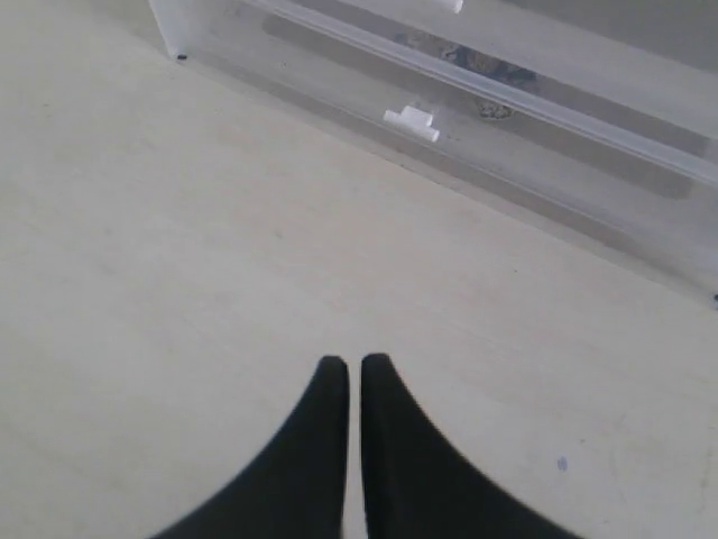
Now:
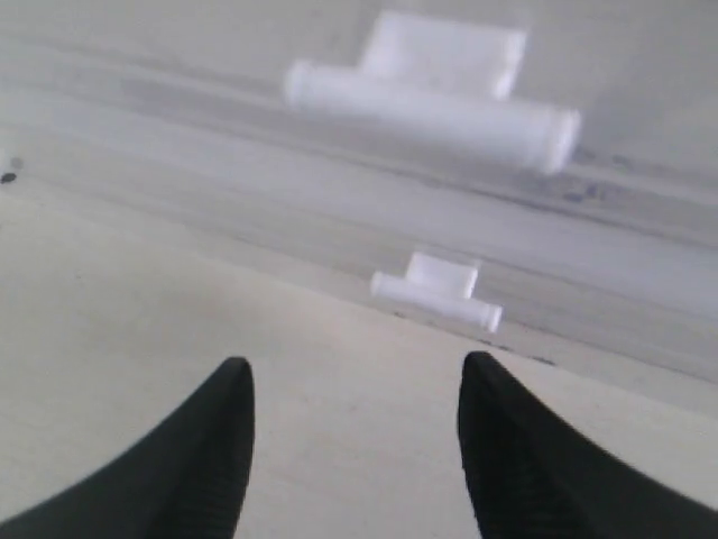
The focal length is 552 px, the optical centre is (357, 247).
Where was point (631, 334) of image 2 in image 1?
[495, 182]
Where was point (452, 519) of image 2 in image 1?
[392, 241]
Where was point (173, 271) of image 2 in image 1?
[272, 118]
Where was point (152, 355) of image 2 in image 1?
[253, 152]
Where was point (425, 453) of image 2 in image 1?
[386, 215]
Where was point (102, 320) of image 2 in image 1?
[228, 132]
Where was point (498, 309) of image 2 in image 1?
[436, 132]
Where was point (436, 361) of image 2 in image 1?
[401, 180]
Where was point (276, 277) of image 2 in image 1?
[327, 132]
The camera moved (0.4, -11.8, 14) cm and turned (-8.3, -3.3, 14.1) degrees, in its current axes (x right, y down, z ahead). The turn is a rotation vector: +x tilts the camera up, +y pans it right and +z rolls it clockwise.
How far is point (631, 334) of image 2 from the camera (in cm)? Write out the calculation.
Match in image 1: (495, 182)
Lens distortion: small
Corrected for the turn = (495, 182) rotated by (8.3, 3.3, -14.1) degrees = (503, 60)
Shift in y = 60 - 334 = -274 px
Pixels from centre = 60 - 247 = -187 px
Depth = (focal length × move down - pixels from centre × move ahead) / shift = (552 × (-11.8) - (-187) × 14) / (-274) = (-6513.6 - (-2618)) / (-274) = -3895.6 / (-274) = 14.2 cm
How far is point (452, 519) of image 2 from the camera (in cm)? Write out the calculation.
Match in image 1: (392, 241)
Lens distortion: small
Corrected for the turn = (392, 241) rotated by (8.3, 3.3, -14.1) degrees = (412, 148)
Shift in y = 148 - 519 = -371 px
Pixels from centre = 148 - 247 = -99 px
Depth = (focal length × move down - pixels from centre × move ahead) / shift = (552 × (-11.8) - (-99) × 14) / (-371) = (-6513.6 - (-1386)) / (-371) = -5127.6 / (-371) = 13.8 cm
